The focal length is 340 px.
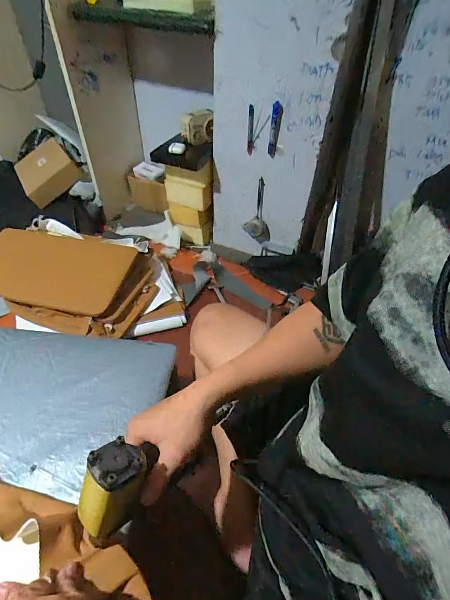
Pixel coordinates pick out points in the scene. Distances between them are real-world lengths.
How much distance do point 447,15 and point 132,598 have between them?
1522 mm

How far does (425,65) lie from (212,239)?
857 millimetres

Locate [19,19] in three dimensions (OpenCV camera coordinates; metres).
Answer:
(-0.566, -0.771, 0.922)

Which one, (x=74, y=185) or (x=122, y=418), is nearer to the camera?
(x=122, y=418)

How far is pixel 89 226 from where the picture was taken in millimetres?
1307

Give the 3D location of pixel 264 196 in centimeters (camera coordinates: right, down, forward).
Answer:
(13.1, -34.5, 111.4)

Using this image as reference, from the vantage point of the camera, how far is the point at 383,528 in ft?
0.824

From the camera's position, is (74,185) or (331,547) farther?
(74,185)

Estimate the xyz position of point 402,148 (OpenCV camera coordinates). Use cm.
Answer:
(59.5, -50.8, 112.4)

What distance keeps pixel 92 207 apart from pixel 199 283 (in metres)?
0.547

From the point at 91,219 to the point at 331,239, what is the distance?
35.71 inches

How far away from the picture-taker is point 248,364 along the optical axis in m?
0.414

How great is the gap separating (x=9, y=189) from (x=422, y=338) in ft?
5.109

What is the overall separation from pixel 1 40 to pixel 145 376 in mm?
1173

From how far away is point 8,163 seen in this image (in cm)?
136.3

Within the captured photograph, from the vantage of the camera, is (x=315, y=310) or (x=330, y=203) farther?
(x=330, y=203)

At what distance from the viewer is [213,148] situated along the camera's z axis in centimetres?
103.6

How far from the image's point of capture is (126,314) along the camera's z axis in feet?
3.104

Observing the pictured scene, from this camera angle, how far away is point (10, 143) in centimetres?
144.6

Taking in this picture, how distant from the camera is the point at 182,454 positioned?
0.365m

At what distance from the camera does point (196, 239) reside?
1283 millimetres

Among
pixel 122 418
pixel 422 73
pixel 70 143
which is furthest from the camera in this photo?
pixel 70 143

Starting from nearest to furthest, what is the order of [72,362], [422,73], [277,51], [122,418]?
[122,418]
[72,362]
[277,51]
[422,73]
